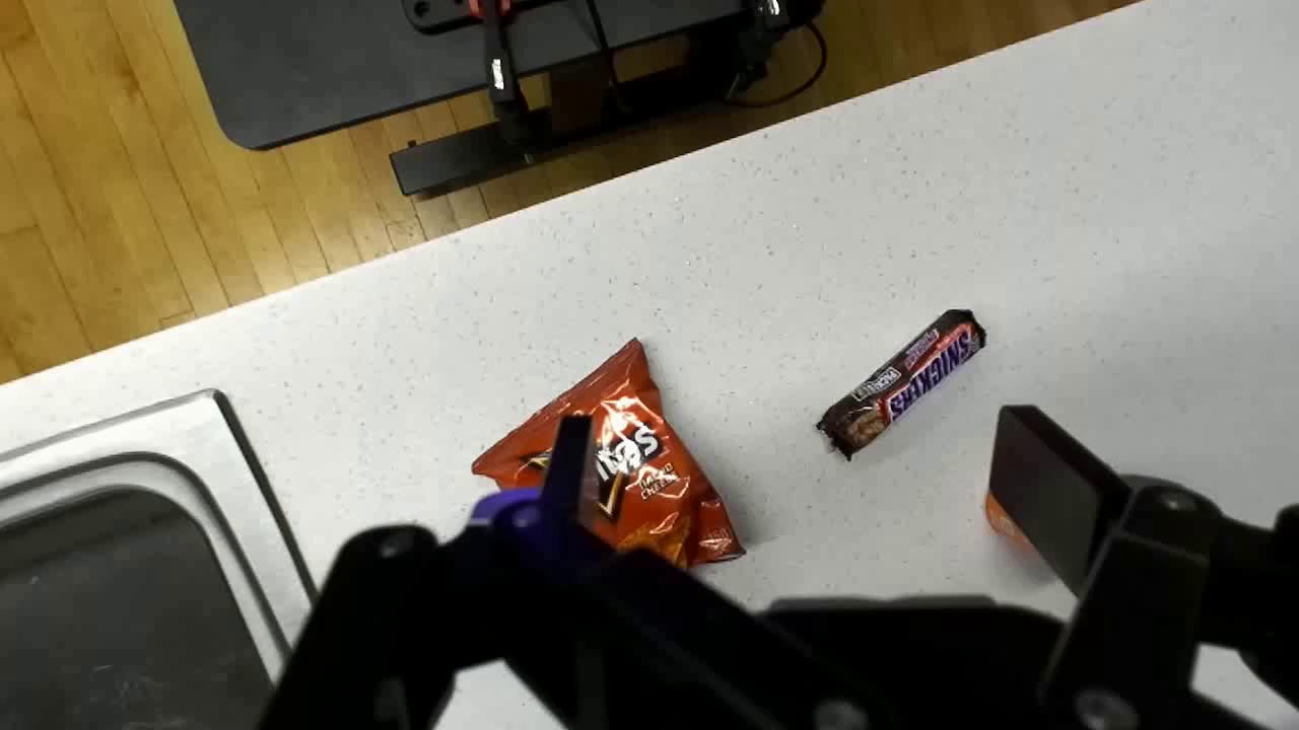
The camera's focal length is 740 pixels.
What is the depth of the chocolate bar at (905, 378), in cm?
49.1
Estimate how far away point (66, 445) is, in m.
0.447
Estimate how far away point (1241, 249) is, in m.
0.539
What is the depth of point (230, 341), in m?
0.461
